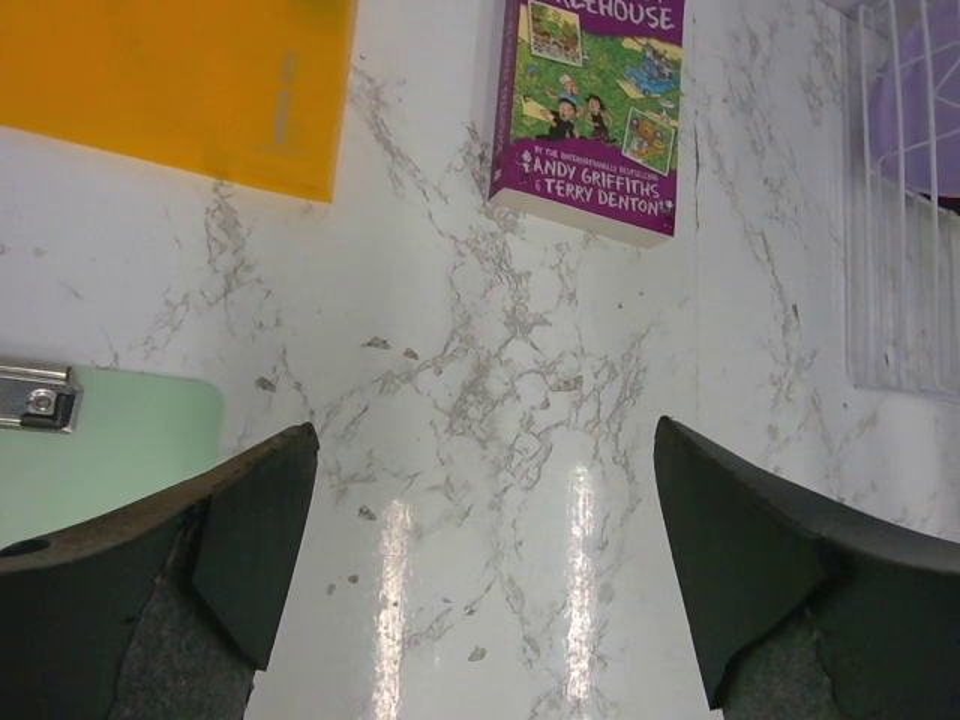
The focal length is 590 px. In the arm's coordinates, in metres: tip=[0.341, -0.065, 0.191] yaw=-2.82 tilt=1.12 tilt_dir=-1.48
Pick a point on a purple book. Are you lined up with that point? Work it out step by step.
Purple book: pixel (588, 101)
Where the gripper would land if lowered vertically: (337, 455)
Offset right in the image ≈ 0.145 m
Offset up in the image ≈ 0.229 m
Image right, in the arm's axes = (cos(yaw), sin(yaw)) = (cos(-2.82), sin(-2.82)) = (-0.949, -0.316)
Image up, in the arm's axes = (-sin(yaw), cos(yaw)) = (0.316, -0.949)
Move = offset right × image right + offset up × image up = 0.145 × (-0.949, -0.316) + 0.229 × (0.316, -0.949) = (-0.065, -0.263) m
Goal = tip + move = (0.341, -0.065) + (-0.065, -0.263) = (0.276, -0.328) m
Distance to move = √((-0.065)² + (-0.263)²) = 0.271 m
Lined up (within 0.02 m)? 0.271 ≥ 0.02, so no
